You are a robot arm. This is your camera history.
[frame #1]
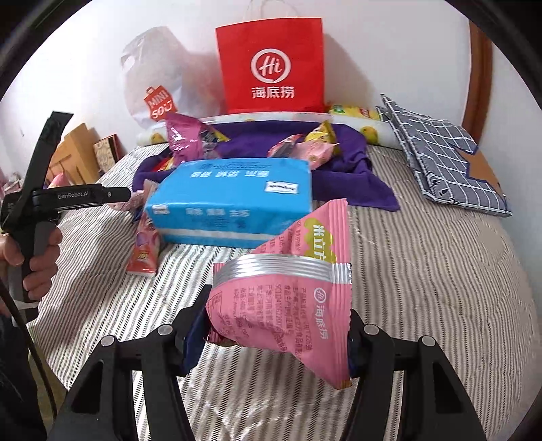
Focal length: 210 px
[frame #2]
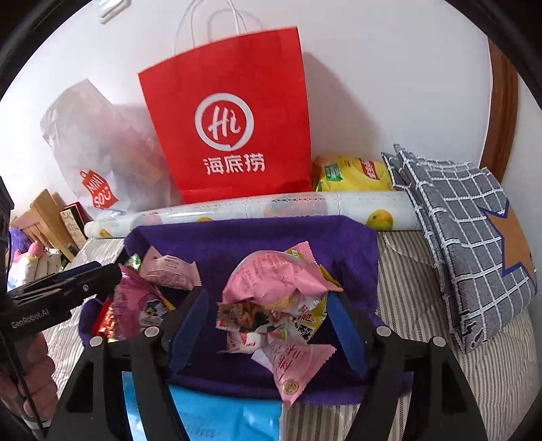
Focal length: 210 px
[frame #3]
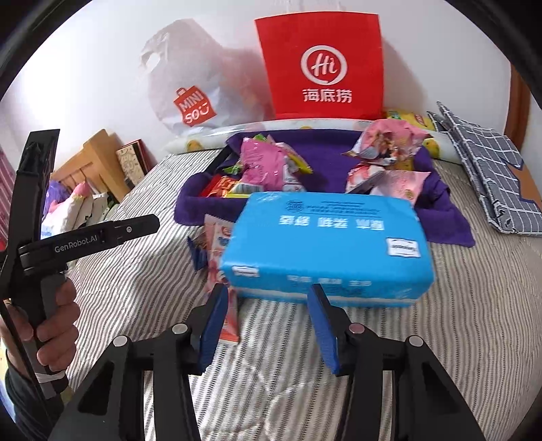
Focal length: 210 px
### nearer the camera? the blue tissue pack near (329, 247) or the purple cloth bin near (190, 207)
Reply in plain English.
Going with the blue tissue pack.

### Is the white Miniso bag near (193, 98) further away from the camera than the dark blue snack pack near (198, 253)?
Yes.

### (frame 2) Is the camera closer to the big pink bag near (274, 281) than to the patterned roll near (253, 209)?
Yes.

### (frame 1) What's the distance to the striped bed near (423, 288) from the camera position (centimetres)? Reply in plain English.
Its depth is about 15.4 centimeters.

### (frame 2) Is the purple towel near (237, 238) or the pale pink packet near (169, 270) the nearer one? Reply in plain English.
The pale pink packet.

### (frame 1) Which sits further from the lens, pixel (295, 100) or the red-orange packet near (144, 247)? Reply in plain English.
It would be pixel (295, 100).

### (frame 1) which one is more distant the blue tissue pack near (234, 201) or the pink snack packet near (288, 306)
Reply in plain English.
The blue tissue pack is further.

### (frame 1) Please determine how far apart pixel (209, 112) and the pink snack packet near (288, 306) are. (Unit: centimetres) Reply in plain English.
It's about 51.4 centimeters.

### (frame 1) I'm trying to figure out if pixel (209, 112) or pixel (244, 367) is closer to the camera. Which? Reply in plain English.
Pixel (244, 367) is nearer the lens.

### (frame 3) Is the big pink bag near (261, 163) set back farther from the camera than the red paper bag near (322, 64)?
No.

